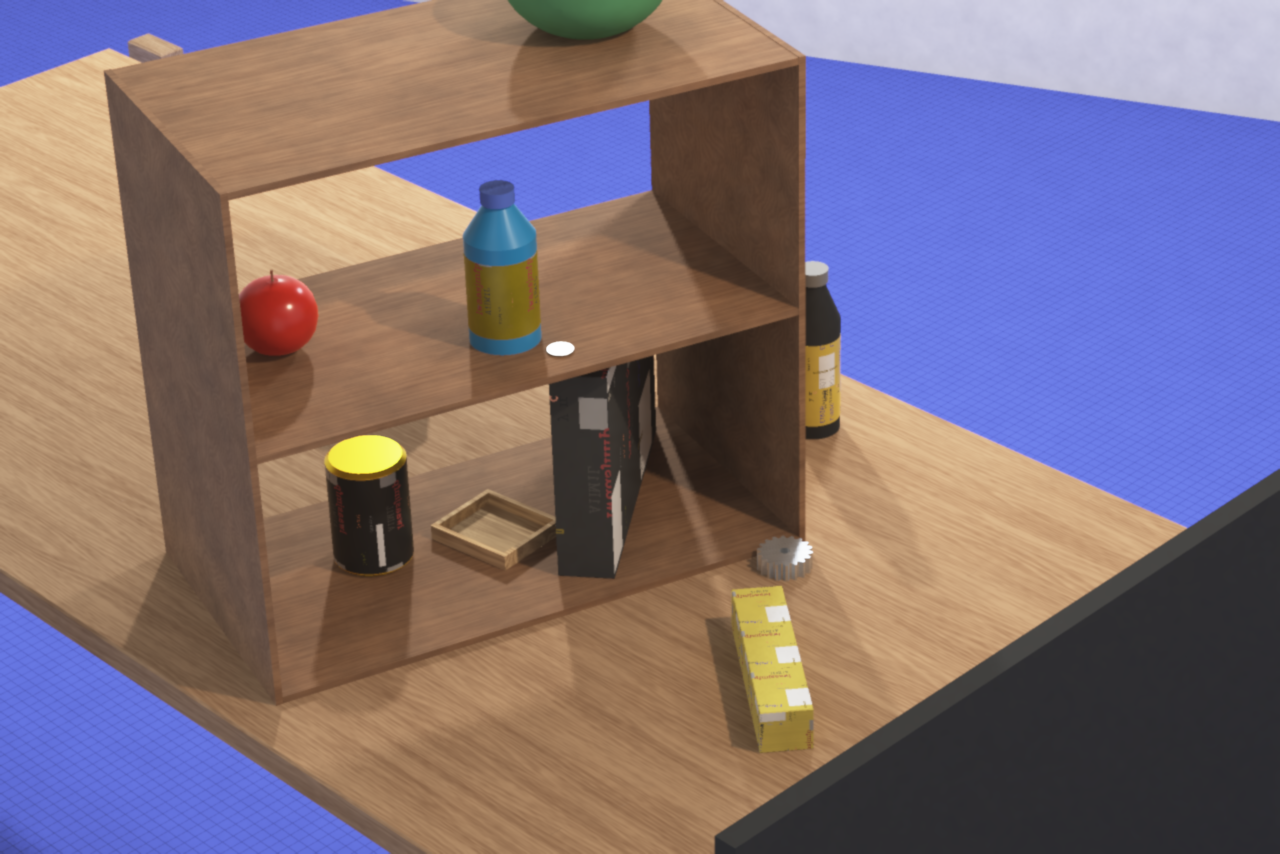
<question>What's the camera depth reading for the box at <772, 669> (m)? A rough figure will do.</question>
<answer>Estimated at 2.5 metres.</answer>
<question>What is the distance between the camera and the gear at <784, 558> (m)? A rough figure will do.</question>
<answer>Its depth is about 2.7 metres.</answer>
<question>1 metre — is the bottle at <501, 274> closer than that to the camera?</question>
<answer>nope</answer>
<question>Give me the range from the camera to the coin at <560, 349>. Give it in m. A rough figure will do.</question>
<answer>The camera is 2.5 metres from the coin at <560, 349>.</answer>
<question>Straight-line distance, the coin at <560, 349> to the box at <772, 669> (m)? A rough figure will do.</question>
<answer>Somewhere around 0.3 metres.</answer>
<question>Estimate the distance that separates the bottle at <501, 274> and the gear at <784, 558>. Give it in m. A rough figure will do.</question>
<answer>About 0.4 metres apart.</answer>
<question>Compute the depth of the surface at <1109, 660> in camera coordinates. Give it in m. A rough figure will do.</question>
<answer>Depth: 2.3 metres.</answer>
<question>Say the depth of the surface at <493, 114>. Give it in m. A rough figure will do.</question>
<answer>Looks like 2.4 metres.</answer>
